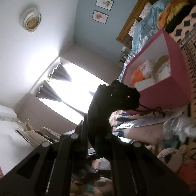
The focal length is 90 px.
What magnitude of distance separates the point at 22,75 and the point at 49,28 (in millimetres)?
1208

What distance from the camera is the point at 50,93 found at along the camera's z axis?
8.174ft

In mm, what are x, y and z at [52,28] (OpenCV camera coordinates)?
(-991, -1585, 1471)

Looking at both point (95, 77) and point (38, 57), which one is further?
point (95, 77)

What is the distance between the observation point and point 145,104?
246mm

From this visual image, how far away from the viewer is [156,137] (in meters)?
0.183

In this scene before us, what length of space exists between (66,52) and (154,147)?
126.47 inches

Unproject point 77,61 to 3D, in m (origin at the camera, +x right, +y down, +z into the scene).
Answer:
(-0.628, -1.139, 2.670)

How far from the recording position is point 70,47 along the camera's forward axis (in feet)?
9.093

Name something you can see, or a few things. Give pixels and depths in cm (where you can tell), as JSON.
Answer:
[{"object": "black knitted garment", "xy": [109, 102], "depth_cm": 9.4}, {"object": "orange-and-white packet", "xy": [138, 74], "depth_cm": 35.9}, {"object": "pink cardboard box", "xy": [174, 84]}]

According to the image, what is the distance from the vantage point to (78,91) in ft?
8.885

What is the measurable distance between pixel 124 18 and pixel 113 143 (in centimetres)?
235.2

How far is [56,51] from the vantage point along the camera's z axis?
2273mm

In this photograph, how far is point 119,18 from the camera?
1.491 m

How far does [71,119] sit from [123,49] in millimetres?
2429

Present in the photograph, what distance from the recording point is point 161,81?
5.56 inches

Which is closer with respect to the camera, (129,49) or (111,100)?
(111,100)

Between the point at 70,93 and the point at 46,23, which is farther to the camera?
the point at 70,93
